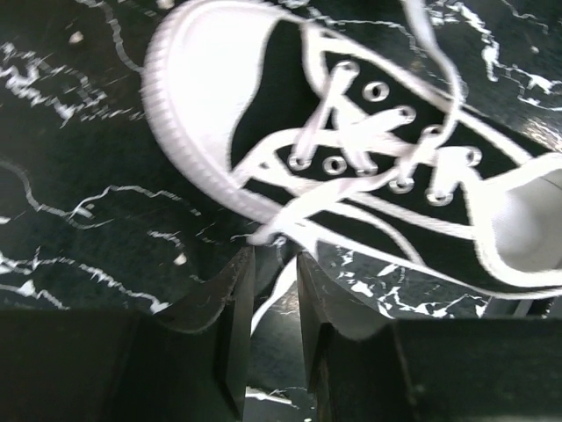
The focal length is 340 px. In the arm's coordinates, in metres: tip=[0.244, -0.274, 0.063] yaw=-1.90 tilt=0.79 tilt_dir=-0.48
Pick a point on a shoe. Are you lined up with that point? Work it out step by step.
Shoe: at (305, 132)
Where the gripper would land, going straight down: (266, 240)
Gap right in the image ≈ 0.011 m
Gap up in the image ≈ 0.054 m
Image right, in the arm's axes = (cos(yaw), sin(yaw)) = (cos(-1.90), sin(-1.90)) = (-0.323, -0.946)
Image up, in the arm's axes = (-sin(yaw), cos(yaw)) = (0.946, -0.323)
Move = gap right × image right + gap up × image up = 0.011 × (-0.323, -0.946) + 0.054 × (0.946, -0.323) = (0.048, -0.028) m
New position = tip + move = (0.244, -0.274) + (0.048, -0.028) = (0.292, -0.302) m
Distance to move = √(0.048² + (-0.028)²) = 0.056 m
Lined up (within 0.02 m)? 0.056 ≥ 0.02, so no
